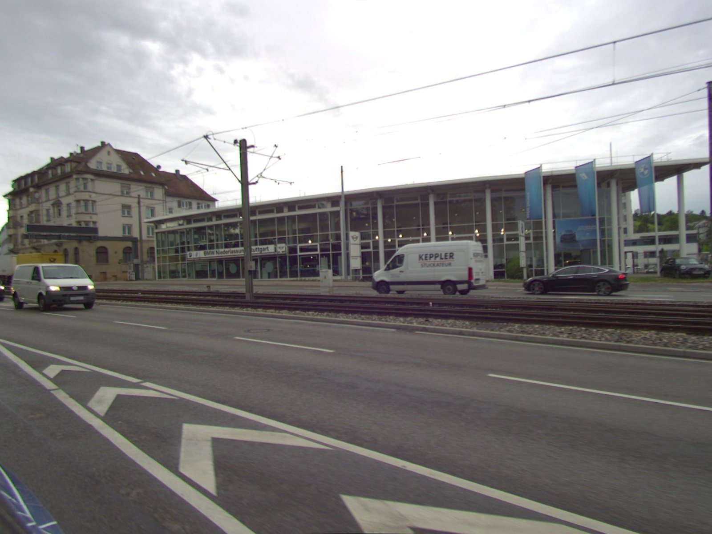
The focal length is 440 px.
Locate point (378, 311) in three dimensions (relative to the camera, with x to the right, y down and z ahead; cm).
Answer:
(70, 136, 1391)

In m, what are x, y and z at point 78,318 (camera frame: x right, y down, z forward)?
(-9.21, 1.66, 14.91)

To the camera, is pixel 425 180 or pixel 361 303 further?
pixel 425 180

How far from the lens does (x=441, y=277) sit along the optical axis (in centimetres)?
2091

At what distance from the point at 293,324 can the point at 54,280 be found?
13.2 metres

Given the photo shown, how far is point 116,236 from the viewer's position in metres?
72.2

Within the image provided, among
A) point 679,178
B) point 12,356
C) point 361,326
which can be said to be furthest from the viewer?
point 679,178

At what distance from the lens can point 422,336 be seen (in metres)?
10.1

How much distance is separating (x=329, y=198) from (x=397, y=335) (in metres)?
35.8

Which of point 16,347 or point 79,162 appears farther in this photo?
point 79,162

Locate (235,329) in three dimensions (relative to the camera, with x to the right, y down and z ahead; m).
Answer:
(-3.11, 1.57, 11.56)

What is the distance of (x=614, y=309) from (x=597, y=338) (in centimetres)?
424

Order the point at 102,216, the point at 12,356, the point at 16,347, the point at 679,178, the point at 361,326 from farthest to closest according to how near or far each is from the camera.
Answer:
the point at 102,216, the point at 679,178, the point at 361,326, the point at 16,347, the point at 12,356

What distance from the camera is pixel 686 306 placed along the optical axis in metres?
13.3

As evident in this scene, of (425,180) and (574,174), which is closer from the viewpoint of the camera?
(574,174)

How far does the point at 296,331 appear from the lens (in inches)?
436

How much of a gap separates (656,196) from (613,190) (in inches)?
355

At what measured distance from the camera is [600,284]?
19884mm

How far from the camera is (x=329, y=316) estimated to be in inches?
529

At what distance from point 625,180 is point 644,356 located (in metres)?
39.0

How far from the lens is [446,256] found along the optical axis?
817 inches

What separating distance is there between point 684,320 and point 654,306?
9.72ft

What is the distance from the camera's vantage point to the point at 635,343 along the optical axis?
8.29 m
